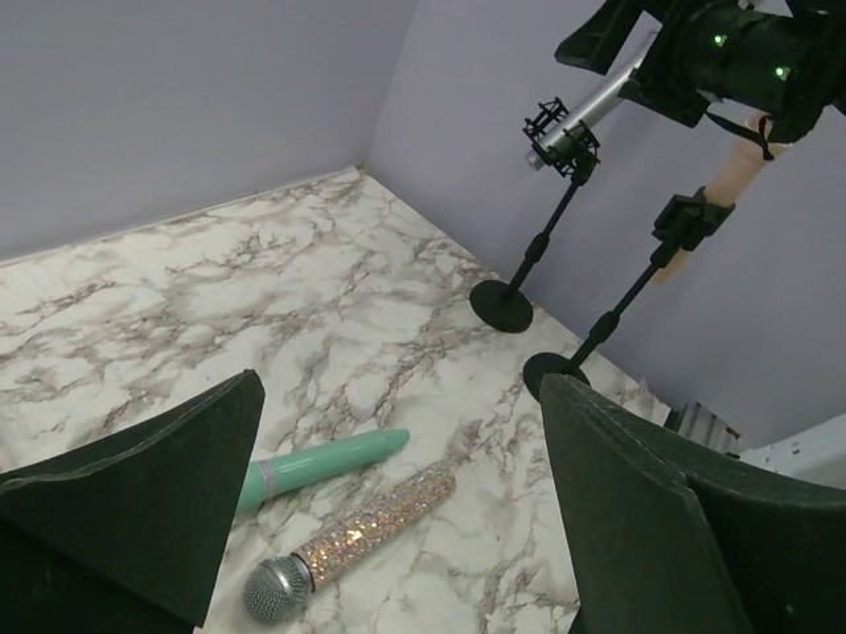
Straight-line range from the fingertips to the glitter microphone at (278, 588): 33.7 centimeters.
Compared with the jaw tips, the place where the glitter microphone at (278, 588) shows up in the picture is lower.
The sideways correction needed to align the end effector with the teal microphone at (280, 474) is 13.0 centimeters to the left.
